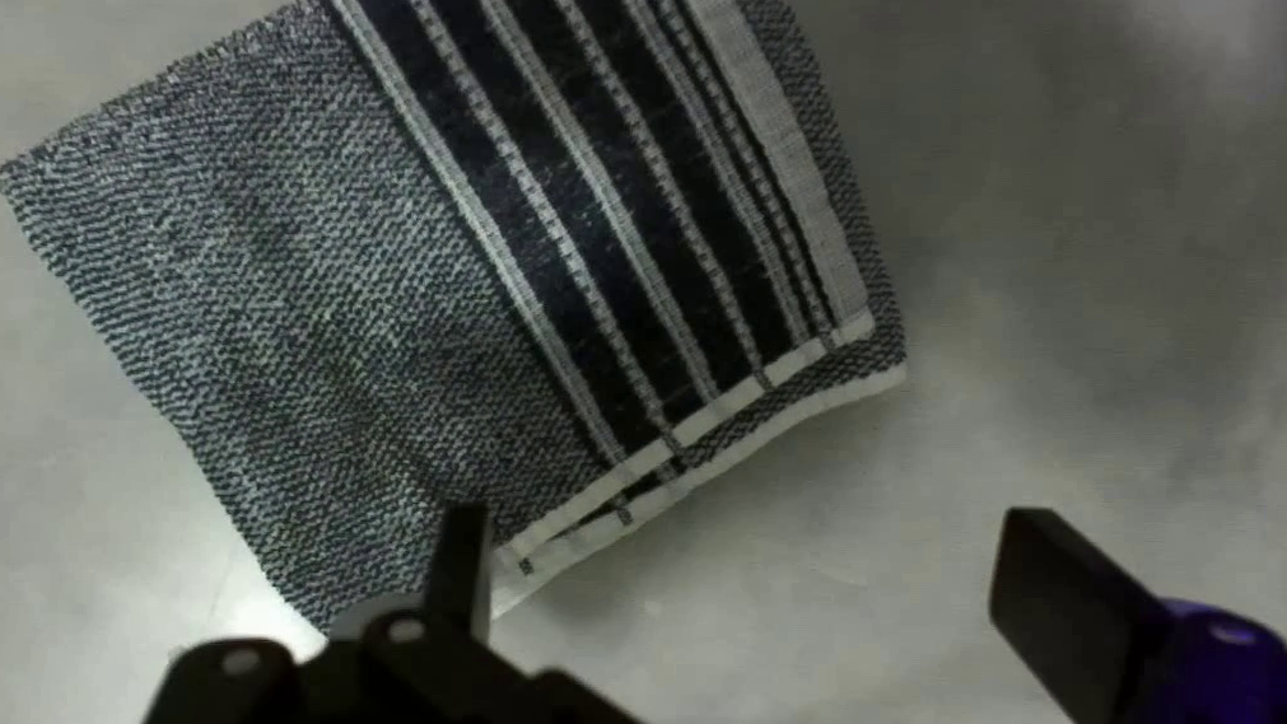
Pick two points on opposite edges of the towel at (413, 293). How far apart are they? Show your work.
Real size ≈ 24.2 cm
Opposite edges: (178, 432), (815, 57)
Size in the image = √((815 − 178)² + (432 − 57)²) = 739 px
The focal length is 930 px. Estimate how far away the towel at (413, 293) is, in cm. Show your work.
Distance from the camera = focal length × real size / size in the image = 930 × 24.2 / 739 = 30.5 cm
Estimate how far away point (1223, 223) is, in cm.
38.8
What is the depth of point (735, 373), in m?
0.313
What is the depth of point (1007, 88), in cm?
37.1
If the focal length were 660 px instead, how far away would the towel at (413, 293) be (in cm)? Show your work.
Distance from the camera = focal length × real size / size in the image = 660 × 24.2 / 739 = 21.6 cm
